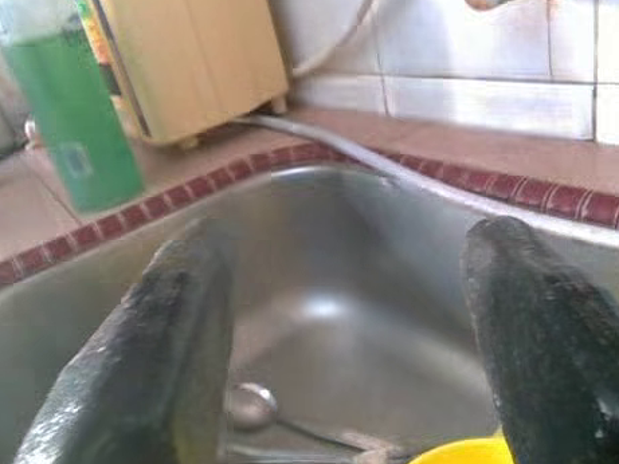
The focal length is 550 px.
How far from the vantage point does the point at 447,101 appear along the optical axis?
1.386 feet

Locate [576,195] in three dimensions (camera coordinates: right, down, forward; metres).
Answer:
(0.142, -0.020, 0.284)

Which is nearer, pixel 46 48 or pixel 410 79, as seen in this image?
pixel 46 48

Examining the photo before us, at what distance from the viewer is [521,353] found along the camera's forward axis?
0.250ft

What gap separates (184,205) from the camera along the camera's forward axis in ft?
1.438

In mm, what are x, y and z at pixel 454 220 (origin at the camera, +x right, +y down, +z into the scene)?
(91, -7, 337)

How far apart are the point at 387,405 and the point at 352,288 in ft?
0.334

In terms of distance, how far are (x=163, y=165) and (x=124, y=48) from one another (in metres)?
0.108

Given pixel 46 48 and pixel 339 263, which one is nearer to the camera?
pixel 46 48

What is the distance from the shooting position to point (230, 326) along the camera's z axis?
3.52 inches

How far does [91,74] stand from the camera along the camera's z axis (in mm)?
403

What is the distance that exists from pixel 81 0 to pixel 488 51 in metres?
0.338

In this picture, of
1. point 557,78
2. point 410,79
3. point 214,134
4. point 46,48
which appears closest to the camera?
point 557,78

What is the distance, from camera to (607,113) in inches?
12.76

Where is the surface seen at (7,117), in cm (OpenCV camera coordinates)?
(-42.1, -16.0, 74.9)

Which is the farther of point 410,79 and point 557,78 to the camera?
point 410,79

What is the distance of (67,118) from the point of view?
403 millimetres

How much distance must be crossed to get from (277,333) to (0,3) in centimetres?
33.1

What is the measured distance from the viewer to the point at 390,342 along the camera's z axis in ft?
1.430

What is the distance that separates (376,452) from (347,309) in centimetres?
13.1

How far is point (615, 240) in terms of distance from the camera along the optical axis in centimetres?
24.9

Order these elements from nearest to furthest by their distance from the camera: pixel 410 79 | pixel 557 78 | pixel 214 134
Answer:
pixel 557 78, pixel 410 79, pixel 214 134

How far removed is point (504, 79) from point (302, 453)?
0.978 ft
